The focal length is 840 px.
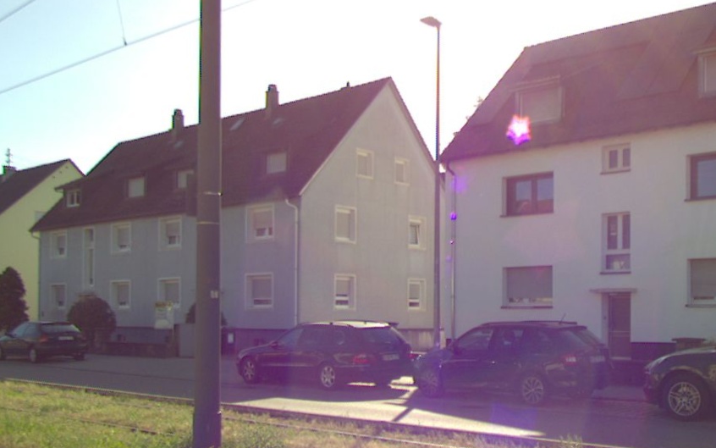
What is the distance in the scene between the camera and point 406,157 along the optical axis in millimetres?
38953

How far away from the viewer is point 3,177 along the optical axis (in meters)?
64.5

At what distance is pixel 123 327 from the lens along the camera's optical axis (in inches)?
1683

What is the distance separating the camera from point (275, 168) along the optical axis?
36.8 meters

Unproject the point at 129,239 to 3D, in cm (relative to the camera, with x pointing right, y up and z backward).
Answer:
(-1119, -79, -4288)

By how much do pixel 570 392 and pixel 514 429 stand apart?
307 cm

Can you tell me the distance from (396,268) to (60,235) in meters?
20.5

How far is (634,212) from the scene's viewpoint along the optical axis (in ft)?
77.5

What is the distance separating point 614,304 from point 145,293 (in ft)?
81.4

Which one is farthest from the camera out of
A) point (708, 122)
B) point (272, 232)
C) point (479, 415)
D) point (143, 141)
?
point (143, 141)

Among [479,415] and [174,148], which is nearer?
[479,415]

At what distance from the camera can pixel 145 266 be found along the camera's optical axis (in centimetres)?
4174

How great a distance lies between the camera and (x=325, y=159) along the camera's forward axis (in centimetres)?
3494

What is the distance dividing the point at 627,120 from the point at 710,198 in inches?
133

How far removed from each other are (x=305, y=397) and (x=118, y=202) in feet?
99.6

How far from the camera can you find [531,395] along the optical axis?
14.5 m

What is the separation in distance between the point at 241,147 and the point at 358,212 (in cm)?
829

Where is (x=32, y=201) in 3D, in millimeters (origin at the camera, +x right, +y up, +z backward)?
(-21274, 1286, -58070)

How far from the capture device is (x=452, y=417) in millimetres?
13407

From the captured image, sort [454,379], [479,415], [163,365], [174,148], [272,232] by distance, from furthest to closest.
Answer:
[174,148]
[272,232]
[163,365]
[454,379]
[479,415]

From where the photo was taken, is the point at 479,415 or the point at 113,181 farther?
the point at 113,181

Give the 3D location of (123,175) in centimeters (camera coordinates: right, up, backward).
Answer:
(-1287, 249, -4862)
